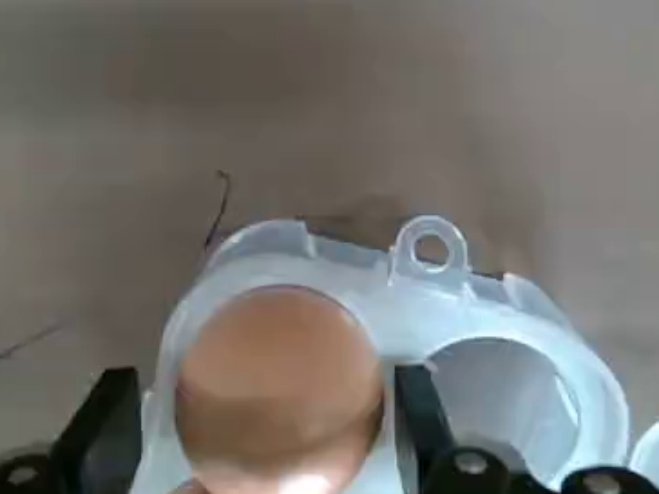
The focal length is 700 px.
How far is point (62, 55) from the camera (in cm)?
17.2
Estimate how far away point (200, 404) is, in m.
0.133
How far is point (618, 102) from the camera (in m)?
0.166
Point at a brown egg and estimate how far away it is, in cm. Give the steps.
Pixel: (281, 384)
Edges: (176, 401), (382, 401)
Size in pixels = 382 - 176 = 206 px
Real size ≈ 4.1 cm
Distance = focal length * real size / size in pixels = 700 * 4.1 / 206 = 13.9 cm
